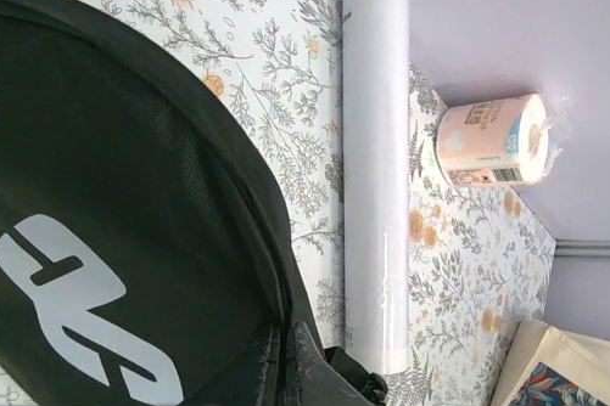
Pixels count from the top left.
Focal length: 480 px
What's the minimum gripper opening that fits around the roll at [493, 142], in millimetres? 139 millimetres.
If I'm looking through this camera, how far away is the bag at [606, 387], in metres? 0.739 metres.
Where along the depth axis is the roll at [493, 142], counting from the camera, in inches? 22.3 inches.
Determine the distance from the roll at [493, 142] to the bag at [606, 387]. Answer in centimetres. 45.7 centimetres.
